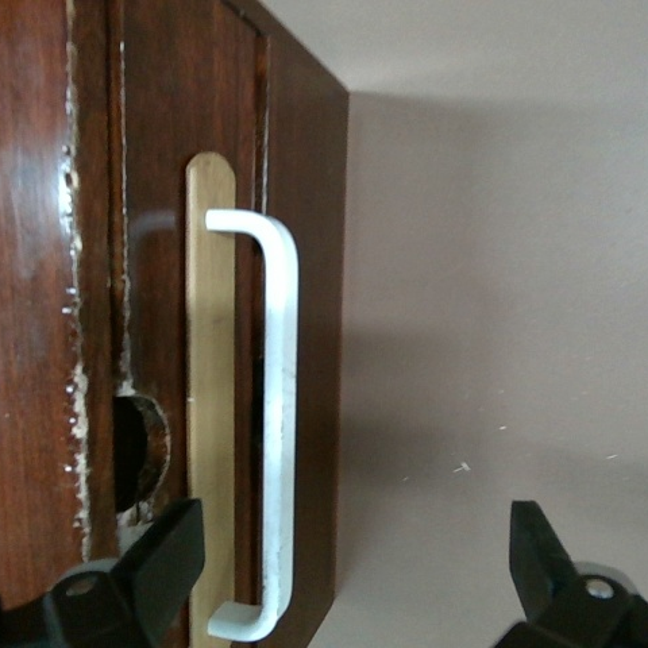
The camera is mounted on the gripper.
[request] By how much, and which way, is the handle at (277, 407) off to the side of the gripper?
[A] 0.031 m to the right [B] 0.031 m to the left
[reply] [B] 0.031 m to the left
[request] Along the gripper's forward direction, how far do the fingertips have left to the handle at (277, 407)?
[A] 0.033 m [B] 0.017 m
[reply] [A] 0.033 m
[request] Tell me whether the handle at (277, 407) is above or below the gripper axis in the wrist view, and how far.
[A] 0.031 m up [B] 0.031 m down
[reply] [A] 0.031 m up
